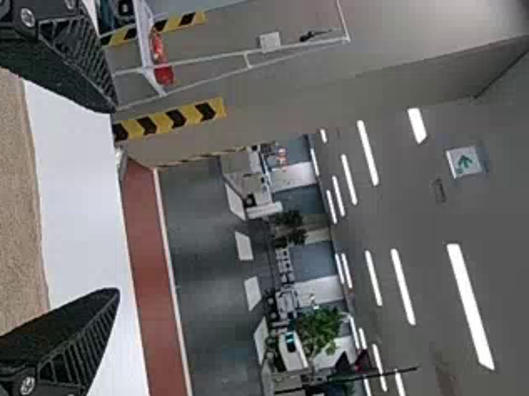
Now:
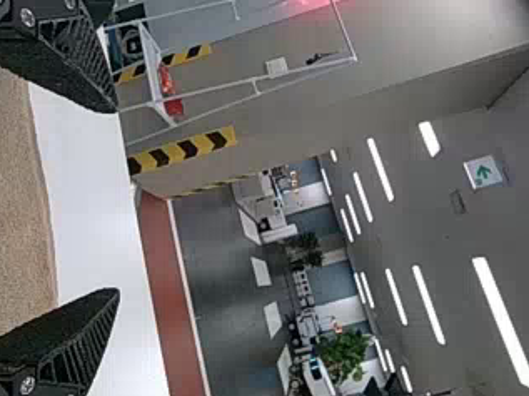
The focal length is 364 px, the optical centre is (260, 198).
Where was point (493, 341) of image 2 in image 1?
[459, 323]
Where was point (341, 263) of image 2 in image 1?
[323, 242]
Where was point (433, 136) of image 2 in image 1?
[420, 122]
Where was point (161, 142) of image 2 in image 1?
[149, 110]
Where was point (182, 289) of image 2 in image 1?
[164, 261]
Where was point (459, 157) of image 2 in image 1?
[443, 146]
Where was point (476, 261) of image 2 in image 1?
[450, 247]
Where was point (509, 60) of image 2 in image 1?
[499, 53]
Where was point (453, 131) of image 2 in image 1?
[439, 119]
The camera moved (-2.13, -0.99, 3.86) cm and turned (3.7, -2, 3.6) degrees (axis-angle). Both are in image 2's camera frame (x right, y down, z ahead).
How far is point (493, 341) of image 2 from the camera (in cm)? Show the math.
In image 1: (459, 323)
Lens distortion: small
With the camera's turn undone = (459, 323) rotated by (-3.7, 2, -3.6) degrees = (490, 339)
Parallax in x = 490 - 493 = -3 px, too small to triangulate
Depth: about 392.8 cm
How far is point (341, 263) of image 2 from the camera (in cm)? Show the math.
In image 1: (323, 242)
Lens distortion: small
With the camera's turn undone = (323, 242) rotated by (-3.7, 2, -3.6) degrees = (340, 262)
Parallax in x = 340 - 341 = -1 px, too small to triangulate
Depth: about 1276.0 cm
